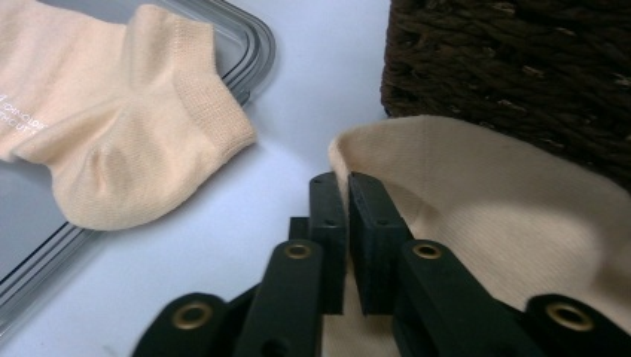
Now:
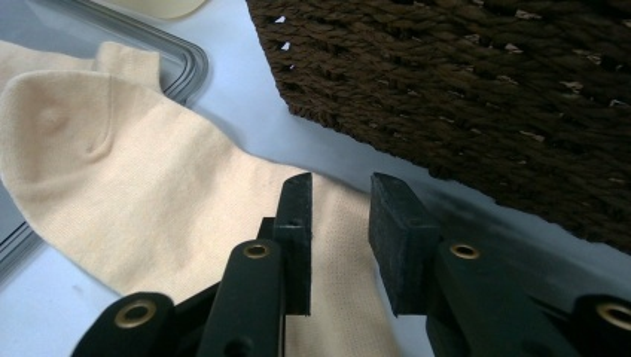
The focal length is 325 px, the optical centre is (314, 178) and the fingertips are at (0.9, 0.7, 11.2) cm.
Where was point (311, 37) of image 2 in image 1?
[486, 39]
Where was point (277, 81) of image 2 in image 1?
[389, 85]
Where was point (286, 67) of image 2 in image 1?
[409, 71]
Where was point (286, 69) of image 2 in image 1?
[408, 73]
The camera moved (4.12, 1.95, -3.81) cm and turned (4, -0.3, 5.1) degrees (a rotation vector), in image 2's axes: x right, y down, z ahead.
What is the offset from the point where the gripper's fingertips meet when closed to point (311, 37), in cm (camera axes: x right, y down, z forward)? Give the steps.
In image 1: (486, 39)
Lens distortion: small
Corrected for the turn = (486, 39) rotated by (-4, 0.3, -5.1) degrees = (472, 51)
Shift in x = 472 - 311 = 161 px
Pixels from centre = 472 - 314 = 158 px
Depth = (focal length × move right - pixels from centre × move ahead) / shift = (325 × 4.12 - 158 × (-3.81)) / 161 = (1339 - (-601.98)) / 161 = 1940.98 / 161 = 12.1 cm
Right of the camera = (x - centre x) × depth / focal length = (311 - 314) × 12.1 / 325 = -0.1 cm
Down from the camera = (y - centre y) × depth / focal length = (37 - 178) × 12.1 / 325 = -5.2 cm
Offset = (right, down, depth) - fingertips = (-0.1, -5.2, 12.1) - (0.9, 0.7, 11.2) = (-1.0, -5.9, 0.9) cm
Between the fingers? no
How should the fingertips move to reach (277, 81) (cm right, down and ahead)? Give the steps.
In image 1: (389, 85)
Lens distortion: small
Corrected for the turn = (389, 85) rotated by (-4, 0.3, -5.1) degrees = (382, 103)
Shift in x = 382 - 277 = 105 px
Pixels from centre = 382 - 314 = 68 px
Depth = (focal length × move right - pixels from centre × move ahead) / shift = (325 × 4.12 - 68 × (-3.81)) / 105 = (1339 - (-259.08)) / 105 = 1598.08 / 105 = 15.2 cm
Right of the camera = (x - centre x) × depth / focal length = (277 - 314) × 15.2 / 325 = -1.7 cm
Down from the camera = (y - centre y) × depth / focal length = (81 - 178) × 15.2 / 325 = -4.5 cm
Offset = (right, down, depth) - fingertips = (-1.7, -4.5, 15.2) - (0.9, 0.7, 11.2) = (-2.6, -5.2, 4.0) cm
Between the fingers? no
